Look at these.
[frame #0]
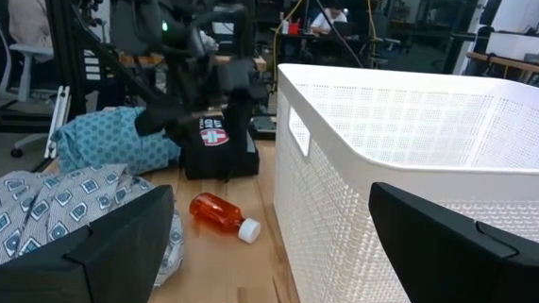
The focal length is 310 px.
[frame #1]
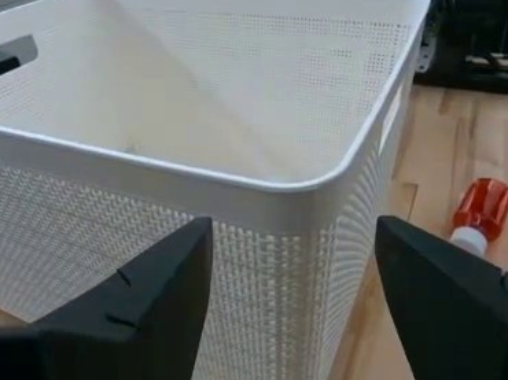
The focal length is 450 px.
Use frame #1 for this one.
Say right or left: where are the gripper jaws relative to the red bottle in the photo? left
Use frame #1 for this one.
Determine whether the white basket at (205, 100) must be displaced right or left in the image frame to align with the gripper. right
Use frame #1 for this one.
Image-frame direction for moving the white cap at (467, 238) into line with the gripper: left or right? left
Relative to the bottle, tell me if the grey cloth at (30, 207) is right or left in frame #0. left
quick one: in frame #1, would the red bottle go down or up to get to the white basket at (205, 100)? up
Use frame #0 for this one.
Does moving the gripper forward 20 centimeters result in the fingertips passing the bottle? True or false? false
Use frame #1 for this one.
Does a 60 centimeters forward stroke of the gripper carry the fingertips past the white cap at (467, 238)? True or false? true
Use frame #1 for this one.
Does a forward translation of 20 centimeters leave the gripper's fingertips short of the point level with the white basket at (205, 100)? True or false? true
